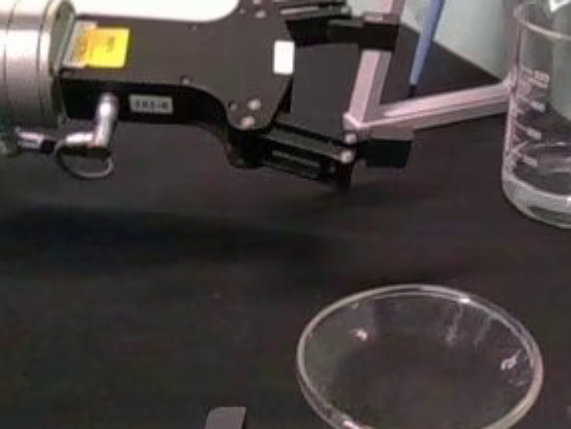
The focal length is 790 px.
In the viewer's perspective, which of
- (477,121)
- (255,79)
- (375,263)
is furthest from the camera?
(477,121)

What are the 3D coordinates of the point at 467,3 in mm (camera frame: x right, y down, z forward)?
(165, -191, 692)

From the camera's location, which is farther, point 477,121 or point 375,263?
point 477,121

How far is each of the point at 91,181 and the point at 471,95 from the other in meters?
0.291

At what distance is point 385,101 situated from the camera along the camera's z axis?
1.971ft

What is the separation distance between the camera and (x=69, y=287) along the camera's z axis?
422mm

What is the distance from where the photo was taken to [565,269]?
417mm

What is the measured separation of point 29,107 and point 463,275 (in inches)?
9.04

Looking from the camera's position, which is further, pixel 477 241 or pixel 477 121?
pixel 477 121

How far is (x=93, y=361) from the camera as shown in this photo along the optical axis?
1.215ft

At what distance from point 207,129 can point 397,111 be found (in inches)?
10.20

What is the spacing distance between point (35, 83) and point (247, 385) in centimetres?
15.5

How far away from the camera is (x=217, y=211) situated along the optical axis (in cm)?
48.4

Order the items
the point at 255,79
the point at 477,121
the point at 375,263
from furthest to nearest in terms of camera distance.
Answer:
the point at 477,121, the point at 375,263, the point at 255,79

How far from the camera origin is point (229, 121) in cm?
32.3

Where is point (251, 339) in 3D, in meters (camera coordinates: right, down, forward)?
(-0.015, 0.059, 0.378)

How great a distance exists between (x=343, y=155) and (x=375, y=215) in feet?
0.533

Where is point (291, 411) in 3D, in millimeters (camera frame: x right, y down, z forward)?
(3, 83, 336)

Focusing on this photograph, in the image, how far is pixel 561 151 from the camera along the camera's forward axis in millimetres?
437

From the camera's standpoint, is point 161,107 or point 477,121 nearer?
point 161,107

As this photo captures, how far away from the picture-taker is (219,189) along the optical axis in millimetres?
509

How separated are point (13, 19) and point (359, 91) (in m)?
0.284

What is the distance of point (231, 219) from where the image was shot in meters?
0.476
